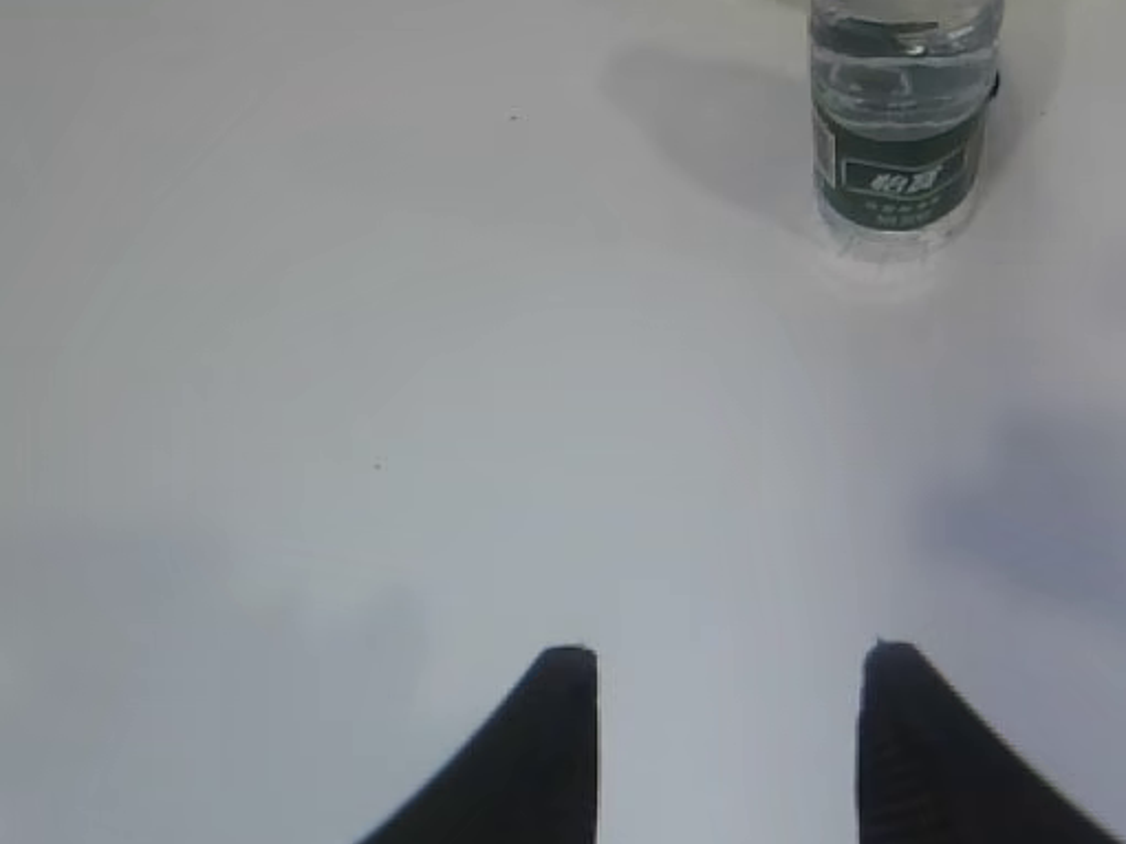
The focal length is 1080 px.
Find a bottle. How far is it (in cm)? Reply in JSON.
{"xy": [904, 27], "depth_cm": 31.0}
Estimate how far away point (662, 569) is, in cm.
38.3
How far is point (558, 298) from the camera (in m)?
0.428
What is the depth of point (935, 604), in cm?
36.6
